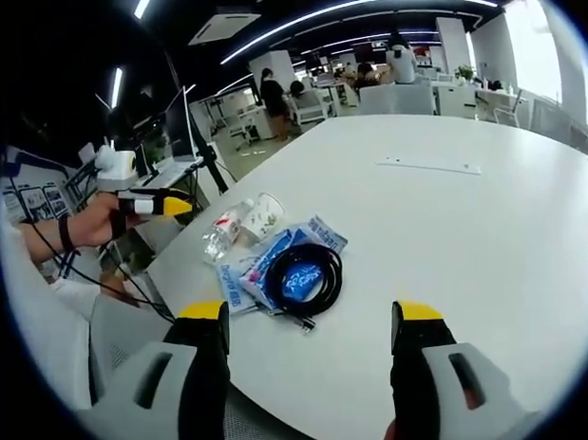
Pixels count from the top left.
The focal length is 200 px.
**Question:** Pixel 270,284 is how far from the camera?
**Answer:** Around 27.0 centimeters.

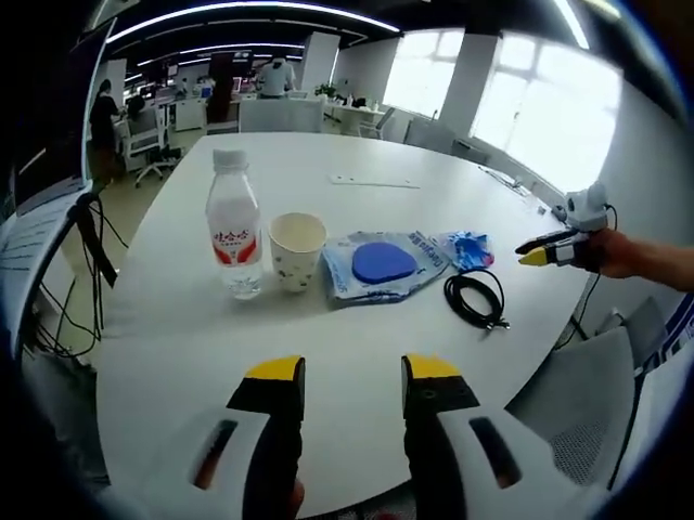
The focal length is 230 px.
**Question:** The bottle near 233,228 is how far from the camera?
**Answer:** Around 18.2 centimeters.

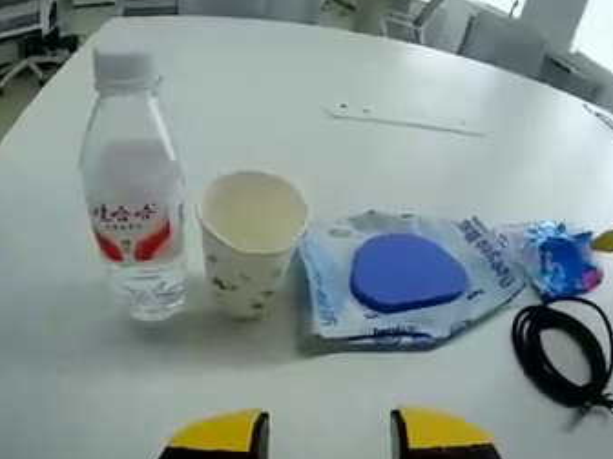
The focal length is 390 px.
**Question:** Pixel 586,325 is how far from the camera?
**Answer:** Around 30.7 centimeters.

